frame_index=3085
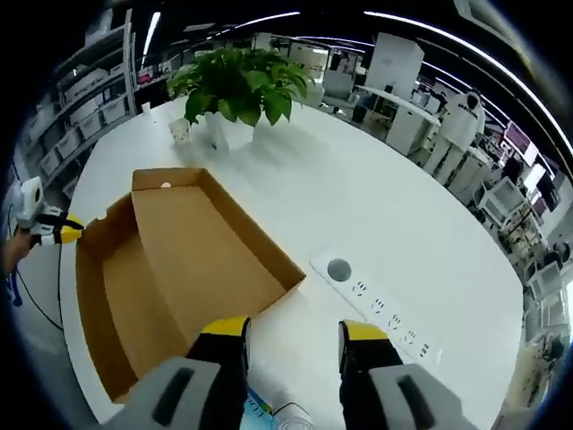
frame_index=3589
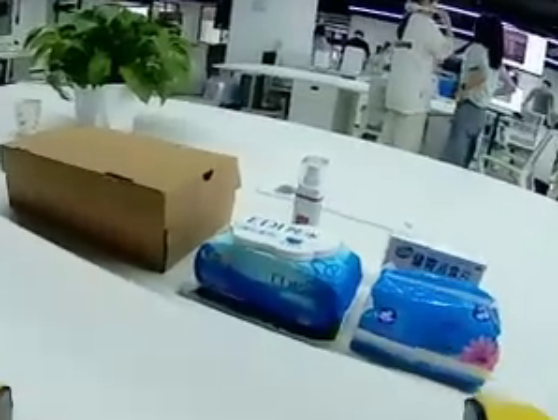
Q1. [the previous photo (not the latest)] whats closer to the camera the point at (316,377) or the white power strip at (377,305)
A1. point at (316,377)

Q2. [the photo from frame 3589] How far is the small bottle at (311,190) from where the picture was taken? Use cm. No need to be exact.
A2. 43

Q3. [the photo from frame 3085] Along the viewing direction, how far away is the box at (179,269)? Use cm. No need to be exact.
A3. 19

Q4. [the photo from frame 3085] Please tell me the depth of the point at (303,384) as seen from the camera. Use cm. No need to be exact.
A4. 19

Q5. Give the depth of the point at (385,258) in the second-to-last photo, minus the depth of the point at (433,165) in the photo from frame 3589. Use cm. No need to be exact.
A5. -70

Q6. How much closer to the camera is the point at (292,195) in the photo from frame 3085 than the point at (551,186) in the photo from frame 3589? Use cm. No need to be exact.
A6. 296

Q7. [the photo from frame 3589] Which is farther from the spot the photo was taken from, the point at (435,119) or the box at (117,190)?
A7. point at (435,119)

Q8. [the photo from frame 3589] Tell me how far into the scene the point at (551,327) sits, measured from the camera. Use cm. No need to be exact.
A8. 39

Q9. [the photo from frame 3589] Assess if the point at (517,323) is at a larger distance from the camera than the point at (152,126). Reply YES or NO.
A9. NO

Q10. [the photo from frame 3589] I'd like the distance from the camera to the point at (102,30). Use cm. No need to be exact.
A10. 69

